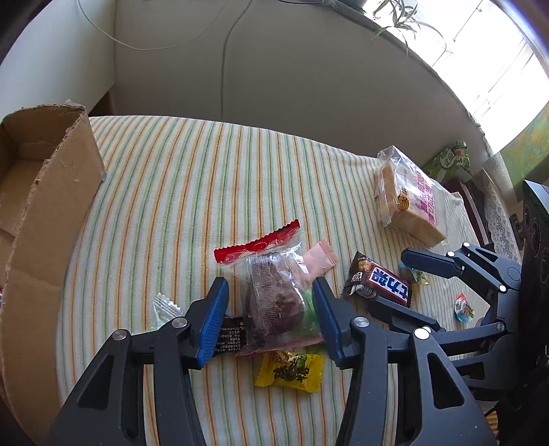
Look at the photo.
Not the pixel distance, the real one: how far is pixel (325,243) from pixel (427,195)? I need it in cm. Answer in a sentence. From pixel (325,243) to pixel (427,195) it is 14.6 cm.
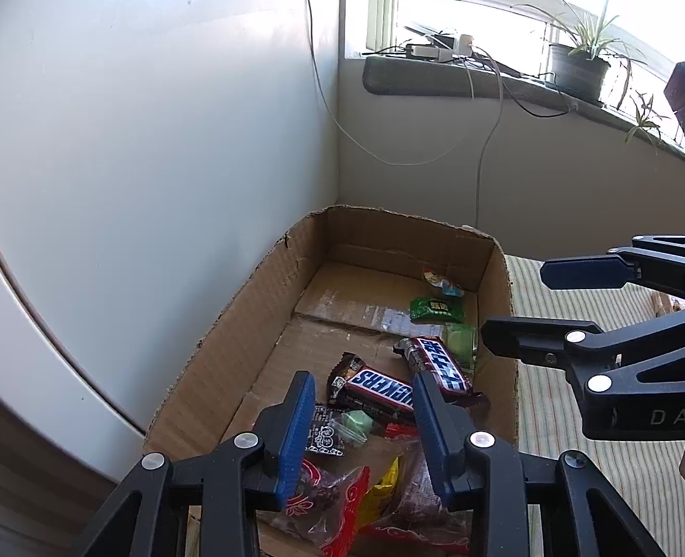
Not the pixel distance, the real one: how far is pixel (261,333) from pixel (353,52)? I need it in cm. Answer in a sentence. From pixel (261,333) to pixel (353,52) it is 62.2 cm.
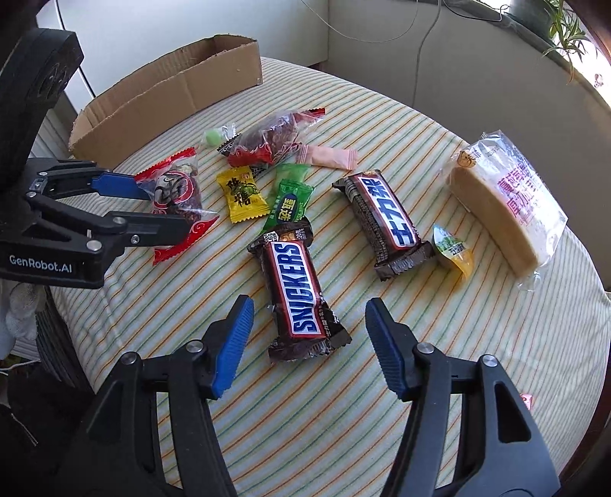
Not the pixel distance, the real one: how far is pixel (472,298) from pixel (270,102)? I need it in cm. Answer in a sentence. From pixel (472,298) to pixel (270,102) it is 26.7 cm.
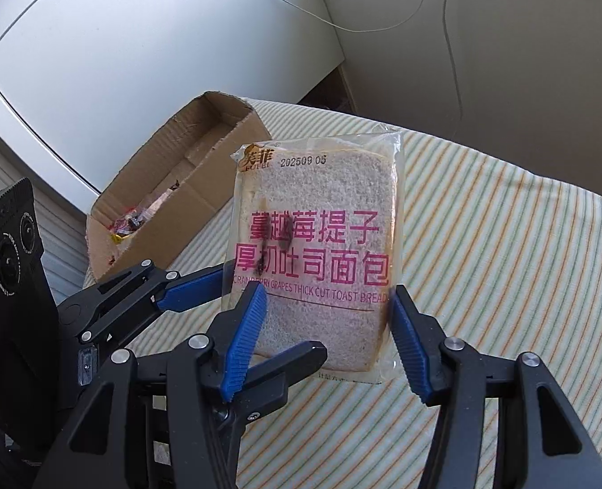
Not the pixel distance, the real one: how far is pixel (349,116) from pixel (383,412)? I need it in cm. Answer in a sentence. From pixel (349,116) to pixel (383,412) it is 29.1 cm.
